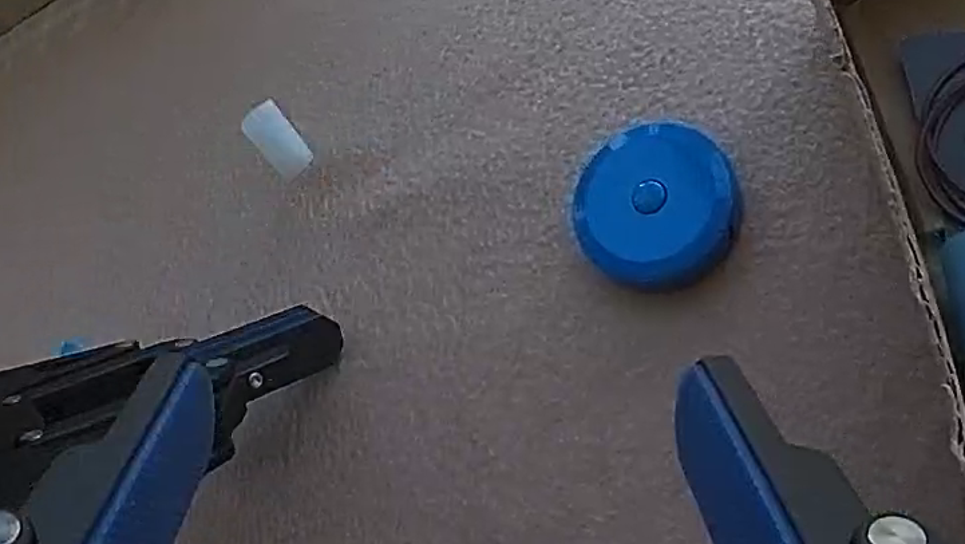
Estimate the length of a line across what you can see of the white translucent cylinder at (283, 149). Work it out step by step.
True size: about 3.3 cm
Edges: (252, 109), (302, 173)
Apparent size = sqrt((302 - 252)^2 + (173 - 109)^2) = 81 px
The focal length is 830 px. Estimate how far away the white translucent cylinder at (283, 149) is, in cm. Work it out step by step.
Depth = focal length * true size / apparent size = 830 * 3.3 / 81 = 33.8 cm
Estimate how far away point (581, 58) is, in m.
0.282
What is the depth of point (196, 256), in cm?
34.4
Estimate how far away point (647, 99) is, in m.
0.261
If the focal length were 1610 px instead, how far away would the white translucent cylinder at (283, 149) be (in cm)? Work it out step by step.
Depth = focal length * true size / apparent size = 1610 * 3.3 / 81 = 65.6 cm
